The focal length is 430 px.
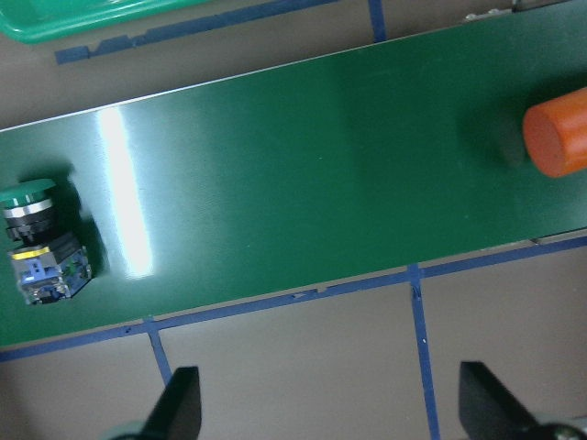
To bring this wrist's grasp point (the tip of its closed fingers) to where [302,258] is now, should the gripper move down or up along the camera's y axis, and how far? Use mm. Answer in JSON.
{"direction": "up", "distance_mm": 30}

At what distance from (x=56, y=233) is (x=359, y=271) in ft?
0.678

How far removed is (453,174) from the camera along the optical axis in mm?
285

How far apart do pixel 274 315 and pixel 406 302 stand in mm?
121

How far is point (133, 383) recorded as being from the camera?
0.409m

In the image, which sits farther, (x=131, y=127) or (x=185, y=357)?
(x=185, y=357)

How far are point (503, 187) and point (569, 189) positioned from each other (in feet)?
0.151

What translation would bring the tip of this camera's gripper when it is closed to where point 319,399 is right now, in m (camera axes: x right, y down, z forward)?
(0.012, 0.117, 0.256)

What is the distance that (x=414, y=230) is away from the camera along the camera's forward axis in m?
0.295

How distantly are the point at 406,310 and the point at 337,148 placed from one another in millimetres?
186

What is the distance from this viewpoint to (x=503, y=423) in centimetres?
11.4

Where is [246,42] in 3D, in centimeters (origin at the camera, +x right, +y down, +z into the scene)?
(-3.8, -13.7, 32.9)

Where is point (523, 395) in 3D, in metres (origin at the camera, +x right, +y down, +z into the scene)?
(0.224, 0.173, 0.418)

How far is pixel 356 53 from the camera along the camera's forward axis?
26.6 cm

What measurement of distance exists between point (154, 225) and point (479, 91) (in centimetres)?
23.1

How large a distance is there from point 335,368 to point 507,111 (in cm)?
26.8

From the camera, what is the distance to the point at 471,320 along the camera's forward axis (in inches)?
15.55

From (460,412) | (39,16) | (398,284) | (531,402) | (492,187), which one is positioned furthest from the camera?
(531,402)

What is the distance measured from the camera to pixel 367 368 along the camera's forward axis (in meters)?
0.408

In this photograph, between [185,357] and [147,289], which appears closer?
[147,289]

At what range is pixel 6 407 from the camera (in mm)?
415

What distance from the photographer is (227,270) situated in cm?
30.1

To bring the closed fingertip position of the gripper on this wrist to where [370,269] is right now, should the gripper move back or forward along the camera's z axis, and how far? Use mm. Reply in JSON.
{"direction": "forward", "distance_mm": 143}

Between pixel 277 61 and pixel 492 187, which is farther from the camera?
pixel 277 61

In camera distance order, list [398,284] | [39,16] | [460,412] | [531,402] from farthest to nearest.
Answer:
[531,402]
[398,284]
[39,16]
[460,412]

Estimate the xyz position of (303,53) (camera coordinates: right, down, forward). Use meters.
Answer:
(0.006, -0.130, 0.332)

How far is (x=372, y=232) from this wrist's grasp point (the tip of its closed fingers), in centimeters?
14.9
